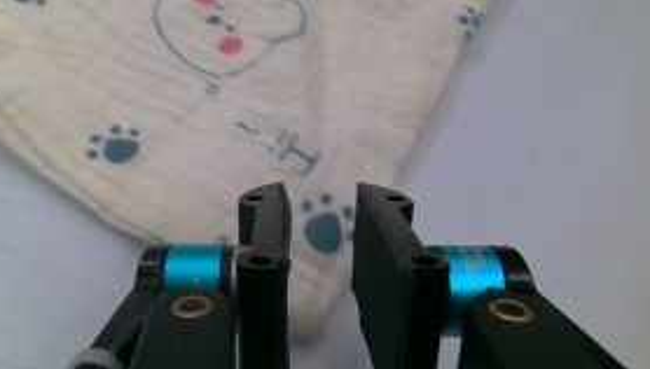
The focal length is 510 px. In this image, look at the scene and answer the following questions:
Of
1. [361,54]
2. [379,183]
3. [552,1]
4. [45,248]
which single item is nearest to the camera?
[45,248]

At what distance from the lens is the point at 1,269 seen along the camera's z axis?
0.404ft

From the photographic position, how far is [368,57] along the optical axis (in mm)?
176

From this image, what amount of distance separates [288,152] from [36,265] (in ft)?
0.251

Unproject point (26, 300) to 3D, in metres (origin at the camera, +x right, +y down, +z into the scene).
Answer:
(-0.076, 0.029, 0.120)

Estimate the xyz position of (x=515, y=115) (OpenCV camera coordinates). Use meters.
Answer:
(0.061, -0.022, 0.171)

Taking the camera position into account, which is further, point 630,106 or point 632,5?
point 632,5

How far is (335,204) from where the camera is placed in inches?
5.75

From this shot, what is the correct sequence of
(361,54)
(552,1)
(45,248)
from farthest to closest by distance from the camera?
(552,1), (361,54), (45,248)

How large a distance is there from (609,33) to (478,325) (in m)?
0.169

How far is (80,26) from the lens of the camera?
168mm

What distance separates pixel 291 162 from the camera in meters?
0.151

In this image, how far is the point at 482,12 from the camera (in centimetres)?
19.4

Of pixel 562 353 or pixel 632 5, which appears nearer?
pixel 562 353

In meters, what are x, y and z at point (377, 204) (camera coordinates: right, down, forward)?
(0.009, 0.004, 0.096)

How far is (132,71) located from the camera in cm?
16.1

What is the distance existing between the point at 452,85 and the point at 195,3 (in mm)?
94

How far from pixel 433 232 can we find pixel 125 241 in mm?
85

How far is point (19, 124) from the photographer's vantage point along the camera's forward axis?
0.477 ft

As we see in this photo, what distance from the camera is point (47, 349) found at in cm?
11.5

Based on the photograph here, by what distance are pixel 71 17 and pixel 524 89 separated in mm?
157

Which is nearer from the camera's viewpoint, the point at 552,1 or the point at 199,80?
the point at 199,80

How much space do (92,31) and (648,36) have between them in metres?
0.199
